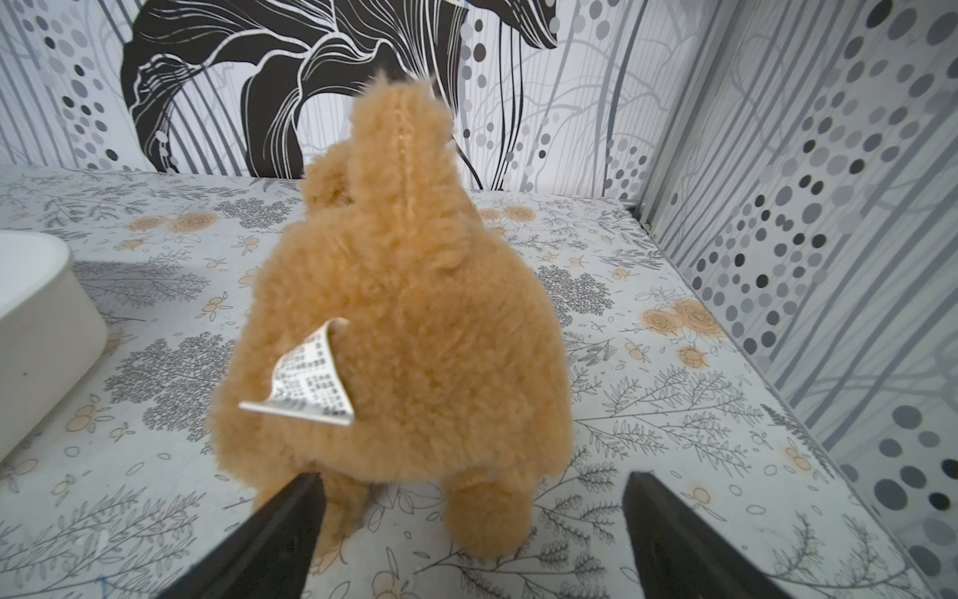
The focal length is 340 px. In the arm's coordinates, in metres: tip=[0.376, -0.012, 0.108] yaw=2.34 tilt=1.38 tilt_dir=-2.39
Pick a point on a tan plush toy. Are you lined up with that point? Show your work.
Tan plush toy: at (414, 337)
Where the gripper would land if lowered vertically: (459, 595)
Offset right in the picture ≈ -0.020 m
Offset up in the picture ≈ 0.021 m
Picture right, in the arm's axes = (cos(yaw), sin(yaw)) = (cos(2.34), sin(2.34)) = (-0.696, 0.718)
Picture up, in the arm's axes = (-sin(yaw), cos(yaw)) = (-0.718, -0.696)
Move = offset right × picture right + offset up × picture up = -0.020 × (-0.696, 0.718) + 0.021 × (-0.718, -0.696) = (-0.001, -0.029) m
New position = tip + move = (0.376, -0.012) + (-0.001, -0.029) = (0.375, -0.041) m
Length of the move = √((-0.001)² + (-0.029)²) = 0.029 m
Lined up (within 0.02 m)? 0.029 ≥ 0.02, so no
